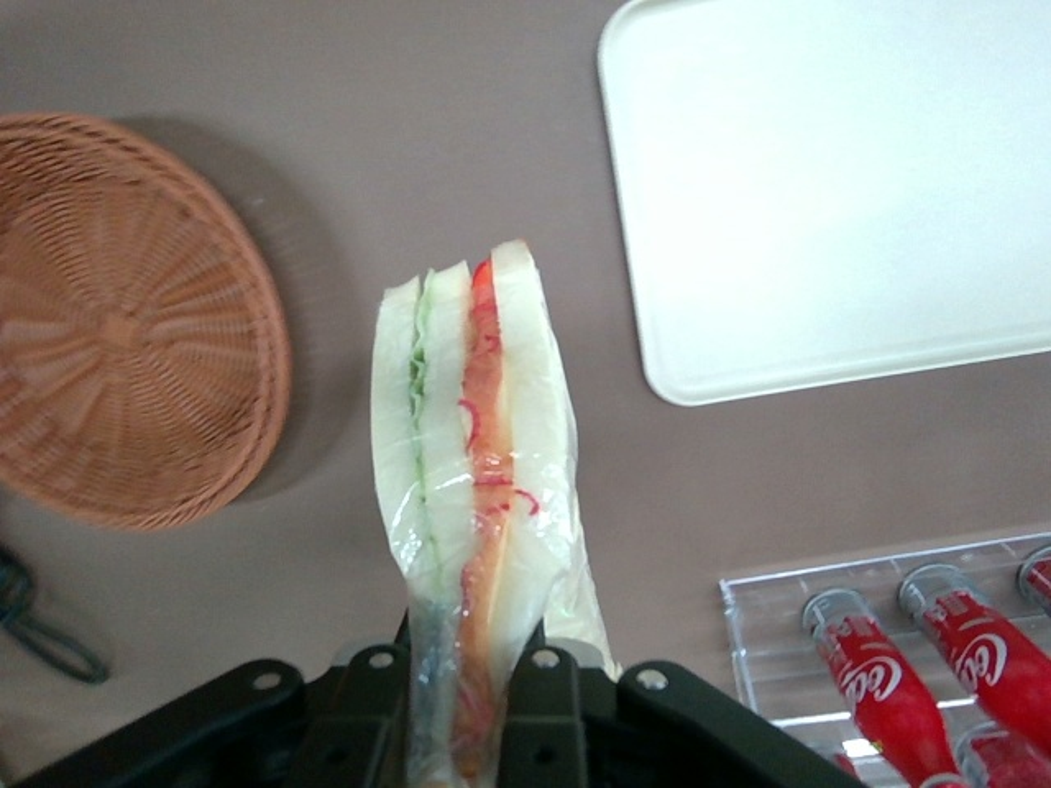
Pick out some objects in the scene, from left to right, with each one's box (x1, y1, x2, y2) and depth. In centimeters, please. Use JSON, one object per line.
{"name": "brown wicker basket", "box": [0, 115, 291, 530], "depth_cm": 48.5}
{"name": "white tray", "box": [599, 0, 1051, 405], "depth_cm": 41.7}
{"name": "clear plastic tray", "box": [721, 532, 1051, 786], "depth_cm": 53.2}
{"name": "red coca-cola bottle", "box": [803, 589, 966, 788], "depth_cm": 39.1}
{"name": "red coca-cola bottle", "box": [898, 565, 1051, 754], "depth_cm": 38.9}

